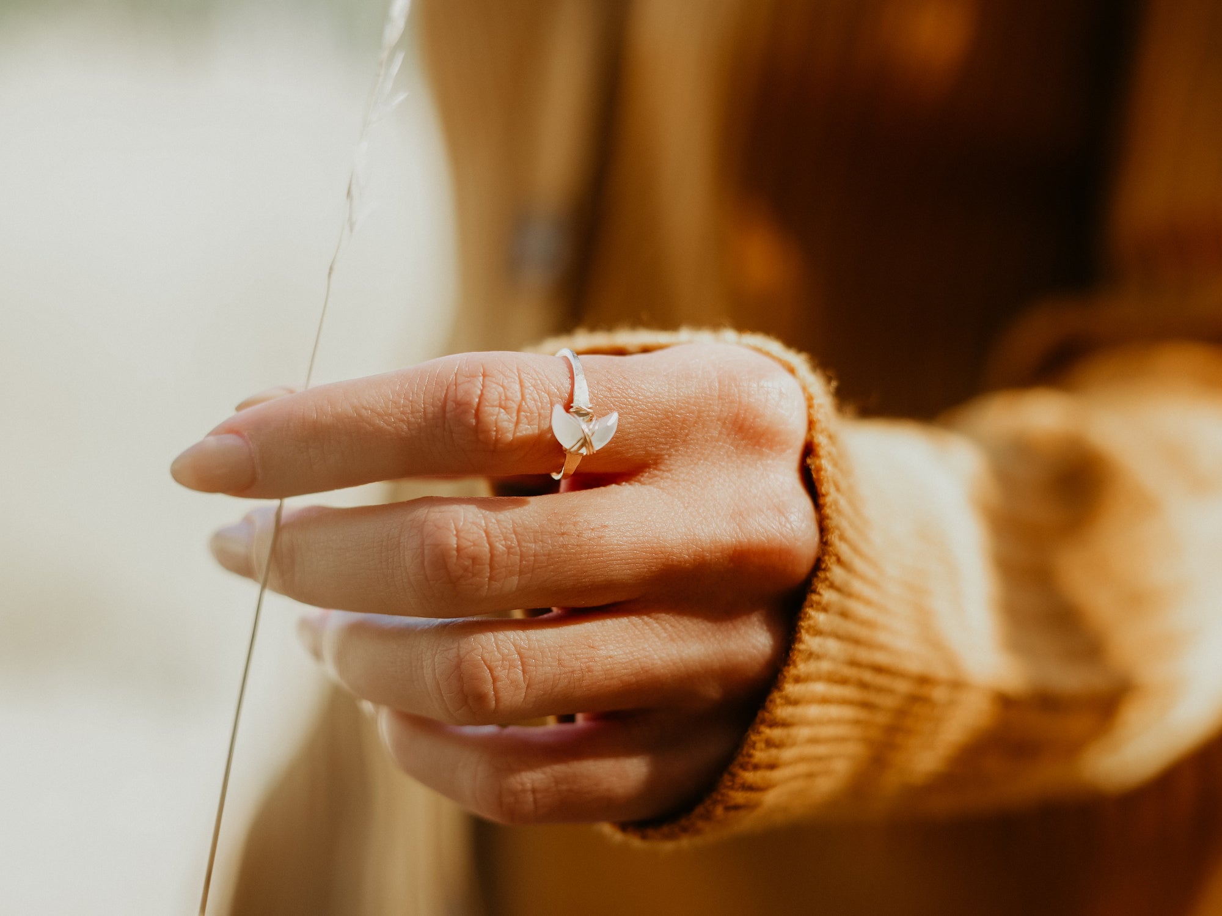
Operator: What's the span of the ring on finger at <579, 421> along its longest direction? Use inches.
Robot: Around 0.7 inches
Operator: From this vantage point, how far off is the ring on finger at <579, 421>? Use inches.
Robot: Around 6.1 inches
